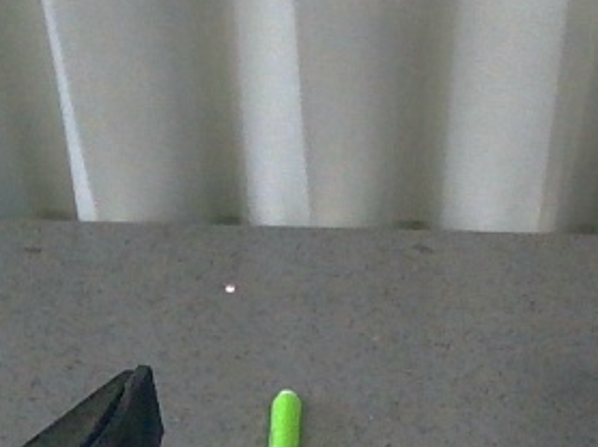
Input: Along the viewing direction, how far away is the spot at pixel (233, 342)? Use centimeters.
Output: 54.6
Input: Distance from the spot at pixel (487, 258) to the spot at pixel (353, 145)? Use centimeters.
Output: 12.8
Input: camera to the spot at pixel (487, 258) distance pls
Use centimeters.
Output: 61.7
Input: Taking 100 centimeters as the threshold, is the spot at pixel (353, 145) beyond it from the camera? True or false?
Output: false
